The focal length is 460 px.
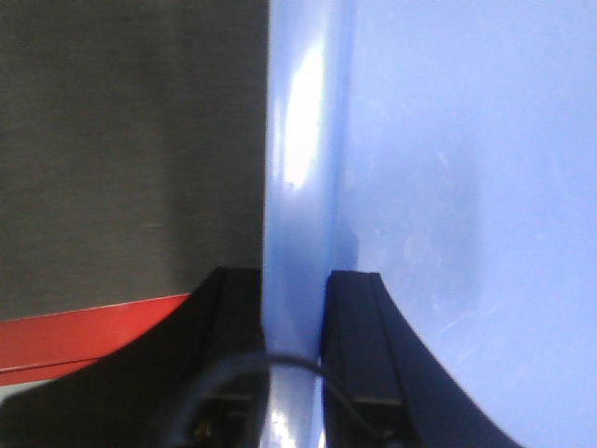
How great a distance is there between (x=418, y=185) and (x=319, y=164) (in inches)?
1.83

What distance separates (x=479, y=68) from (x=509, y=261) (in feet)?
0.206

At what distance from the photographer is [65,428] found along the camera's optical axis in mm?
55

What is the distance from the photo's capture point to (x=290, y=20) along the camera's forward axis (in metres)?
0.100

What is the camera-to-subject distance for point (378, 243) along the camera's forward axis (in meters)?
0.143

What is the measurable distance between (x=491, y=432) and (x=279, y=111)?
0.228 ft

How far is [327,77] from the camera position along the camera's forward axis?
110 millimetres

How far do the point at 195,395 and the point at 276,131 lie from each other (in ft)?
0.183

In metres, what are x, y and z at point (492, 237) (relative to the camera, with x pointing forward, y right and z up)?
(0.149, 0.066, -0.011)

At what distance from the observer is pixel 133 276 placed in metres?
0.264

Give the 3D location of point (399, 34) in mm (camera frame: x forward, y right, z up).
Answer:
(131, 32, 48)

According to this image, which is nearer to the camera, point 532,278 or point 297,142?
point 297,142

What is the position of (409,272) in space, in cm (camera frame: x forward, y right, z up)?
(14.6, 3.9, -2.2)

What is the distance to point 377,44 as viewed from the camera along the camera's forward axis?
13.3 cm

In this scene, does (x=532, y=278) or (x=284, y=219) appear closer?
(x=284, y=219)

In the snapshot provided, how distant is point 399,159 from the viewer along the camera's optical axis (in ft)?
0.452

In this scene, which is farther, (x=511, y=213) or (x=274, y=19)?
(x=511, y=213)

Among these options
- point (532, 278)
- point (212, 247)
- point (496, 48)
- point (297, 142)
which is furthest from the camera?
point (212, 247)

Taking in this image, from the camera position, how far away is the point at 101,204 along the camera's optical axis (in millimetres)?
261

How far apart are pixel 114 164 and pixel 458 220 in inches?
7.43

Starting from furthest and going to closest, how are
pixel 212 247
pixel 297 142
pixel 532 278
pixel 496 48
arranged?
pixel 212 247 > pixel 532 278 > pixel 496 48 > pixel 297 142

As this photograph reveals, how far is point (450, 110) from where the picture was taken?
0.135m
